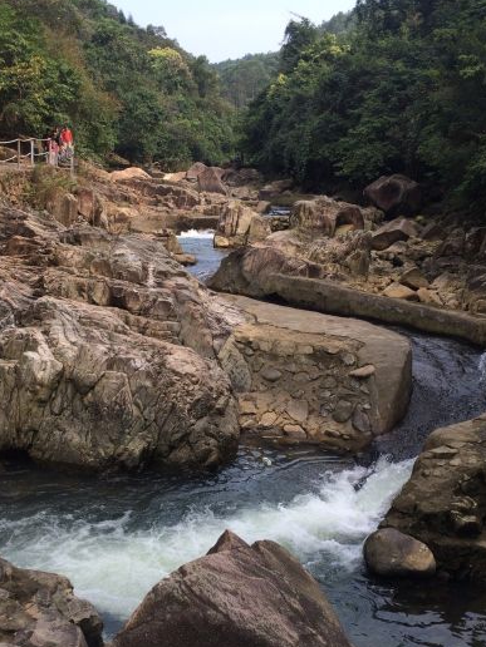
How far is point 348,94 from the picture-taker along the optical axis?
35757 millimetres

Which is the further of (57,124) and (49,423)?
(57,124)

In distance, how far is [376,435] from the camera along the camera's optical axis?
10743 millimetres

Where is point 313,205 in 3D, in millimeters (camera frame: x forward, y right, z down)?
(25234, 2572, -4345)

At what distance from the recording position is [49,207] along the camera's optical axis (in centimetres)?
1755

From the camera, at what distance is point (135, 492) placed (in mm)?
8929

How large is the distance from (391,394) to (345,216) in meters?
15.4

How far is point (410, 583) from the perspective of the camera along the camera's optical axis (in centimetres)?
718

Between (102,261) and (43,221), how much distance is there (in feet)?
8.80

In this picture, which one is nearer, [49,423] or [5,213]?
[49,423]

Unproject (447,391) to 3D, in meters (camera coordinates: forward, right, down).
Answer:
(12.27, 3.65, 1.22)

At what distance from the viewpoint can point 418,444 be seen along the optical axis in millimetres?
10623

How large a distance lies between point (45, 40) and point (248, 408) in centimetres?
2301

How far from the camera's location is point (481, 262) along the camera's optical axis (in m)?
19.2

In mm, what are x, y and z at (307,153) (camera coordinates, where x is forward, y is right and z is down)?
(36866, 3416, -9092)

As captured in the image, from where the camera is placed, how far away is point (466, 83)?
68.6 ft

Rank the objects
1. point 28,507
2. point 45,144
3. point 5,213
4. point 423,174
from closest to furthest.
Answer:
point 28,507 < point 5,213 < point 45,144 < point 423,174

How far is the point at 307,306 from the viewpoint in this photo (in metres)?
16.9

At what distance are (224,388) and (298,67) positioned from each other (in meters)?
39.6

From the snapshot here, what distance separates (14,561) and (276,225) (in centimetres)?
2142

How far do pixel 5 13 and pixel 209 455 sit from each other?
2106cm

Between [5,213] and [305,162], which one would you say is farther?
[305,162]

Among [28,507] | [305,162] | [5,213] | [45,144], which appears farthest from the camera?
[305,162]
